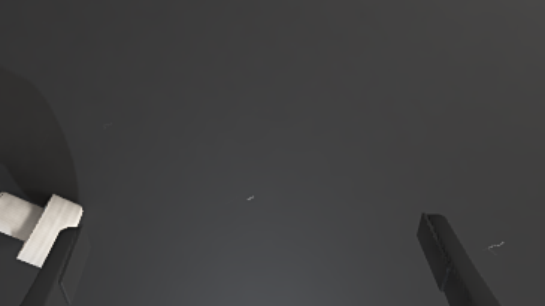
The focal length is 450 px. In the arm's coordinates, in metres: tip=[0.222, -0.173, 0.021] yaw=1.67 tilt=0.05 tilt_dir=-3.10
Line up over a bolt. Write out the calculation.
Bolt: at (3, 211)
Spot straight below the gripper: (248, 90)
Error right in the image ~ -0.106 m
Error up in the image ~ -0.044 m
Image right, in the arm's axes = (cos(yaw), sin(yaw)) = (cos(1.67), sin(1.67)) = (-0.099, 0.995)
Image up, in the arm's axes = (-sin(yaw), cos(yaw)) = (-0.995, -0.099)
Move = error right * image right + error up * image up = -0.106 * (-0.099, 0.995) + (-0.044) * (-0.995, -0.099) = (0.054, -0.101) m
Goal = tip + move = (0.222, -0.173) + (0.054, -0.101) = (0.276, -0.274) m
Distance to move = sqrt(0.054**2 + (-0.101)**2) = 0.115 m
Lined up before moving (within 0.02 m)? 0.115 >= 0.02, so no
